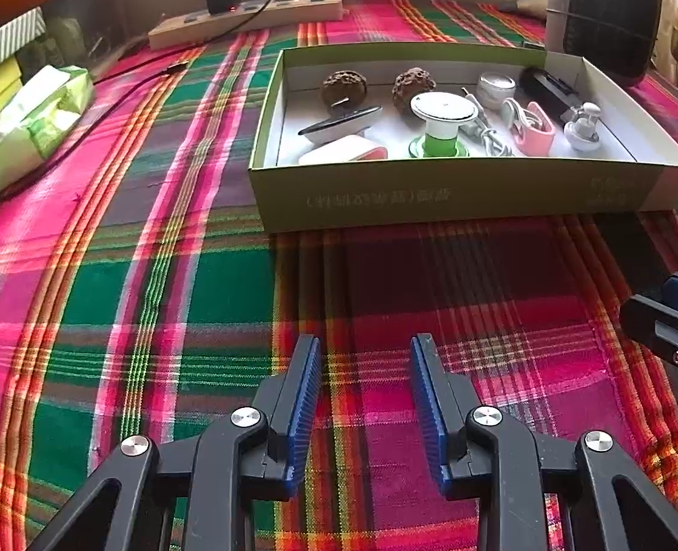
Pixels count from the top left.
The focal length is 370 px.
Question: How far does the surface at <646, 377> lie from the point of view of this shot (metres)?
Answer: Estimated at 0.110 metres.

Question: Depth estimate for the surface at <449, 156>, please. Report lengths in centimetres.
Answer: It's 18.0 centimetres away.

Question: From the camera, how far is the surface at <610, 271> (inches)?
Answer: It's roughly 5.6 inches from the lens.

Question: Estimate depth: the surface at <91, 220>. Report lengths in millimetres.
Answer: Around 185 millimetres.

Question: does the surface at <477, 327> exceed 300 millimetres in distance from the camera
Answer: Nope

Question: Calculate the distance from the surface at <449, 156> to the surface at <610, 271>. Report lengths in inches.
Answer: About 4.0 inches, straight-line.

